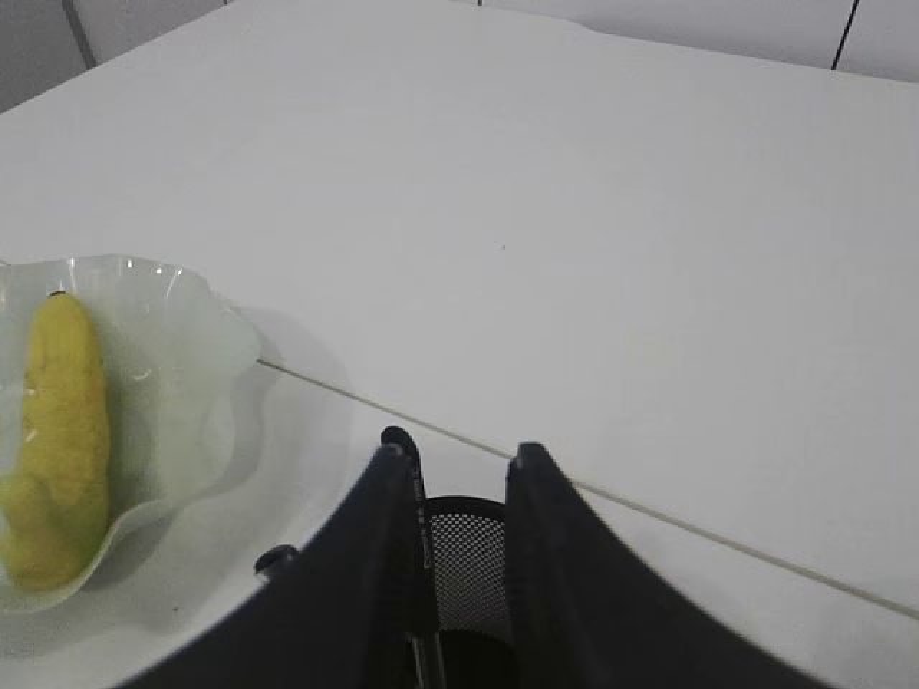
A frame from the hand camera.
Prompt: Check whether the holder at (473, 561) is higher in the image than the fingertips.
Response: no

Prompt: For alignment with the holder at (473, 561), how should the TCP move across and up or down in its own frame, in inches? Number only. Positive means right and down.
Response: 0.3, 4.2

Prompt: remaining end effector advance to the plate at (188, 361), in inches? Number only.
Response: 9.9

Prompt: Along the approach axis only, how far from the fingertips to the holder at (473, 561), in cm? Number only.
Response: 9.0

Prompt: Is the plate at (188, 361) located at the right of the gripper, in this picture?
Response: no

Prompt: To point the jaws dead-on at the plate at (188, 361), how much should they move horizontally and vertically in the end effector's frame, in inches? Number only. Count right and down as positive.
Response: -5.6, 4.3

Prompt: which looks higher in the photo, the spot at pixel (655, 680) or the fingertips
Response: the fingertips

